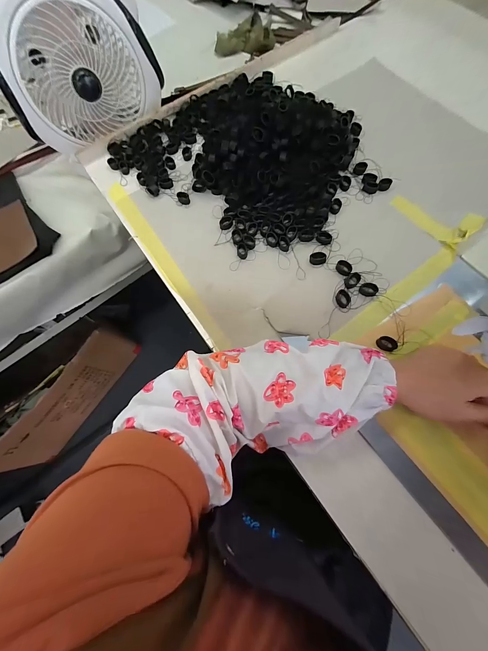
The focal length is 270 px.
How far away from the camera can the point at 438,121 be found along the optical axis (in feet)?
1.52

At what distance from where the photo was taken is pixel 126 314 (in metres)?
1.33

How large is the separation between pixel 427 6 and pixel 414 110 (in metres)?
0.27

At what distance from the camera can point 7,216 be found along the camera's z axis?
1.629ft

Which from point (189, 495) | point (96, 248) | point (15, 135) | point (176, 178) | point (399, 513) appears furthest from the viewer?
point (15, 135)

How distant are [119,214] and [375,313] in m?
0.39

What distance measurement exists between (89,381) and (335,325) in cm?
99.4

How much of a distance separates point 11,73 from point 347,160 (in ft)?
1.71

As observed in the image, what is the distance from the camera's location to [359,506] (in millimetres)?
267

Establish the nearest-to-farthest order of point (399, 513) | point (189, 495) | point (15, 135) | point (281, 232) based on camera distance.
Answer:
point (189, 495) → point (399, 513) → point (281, 232) → point (15, 135)

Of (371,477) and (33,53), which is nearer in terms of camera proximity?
(371,477)

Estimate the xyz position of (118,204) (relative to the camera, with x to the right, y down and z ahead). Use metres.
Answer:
(-0.194, -0.186, 0.409)

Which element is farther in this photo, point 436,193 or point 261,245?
point 436,193

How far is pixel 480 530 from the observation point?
0.817 ft

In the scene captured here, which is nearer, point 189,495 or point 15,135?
point 189,495

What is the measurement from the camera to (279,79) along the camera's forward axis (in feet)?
1.59

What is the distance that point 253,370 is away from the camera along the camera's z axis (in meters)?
0.25

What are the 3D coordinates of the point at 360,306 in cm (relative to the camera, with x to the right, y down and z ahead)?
(14.4, -2.3, 32.8)

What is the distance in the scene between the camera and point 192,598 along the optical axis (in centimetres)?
14.1

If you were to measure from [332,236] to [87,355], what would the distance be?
891 millimetres

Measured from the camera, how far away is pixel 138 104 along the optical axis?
19.14 inches

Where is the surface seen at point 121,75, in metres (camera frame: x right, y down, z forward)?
(-0.206, -0.422, 0.447)

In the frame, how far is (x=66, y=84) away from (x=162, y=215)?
0.886 feet
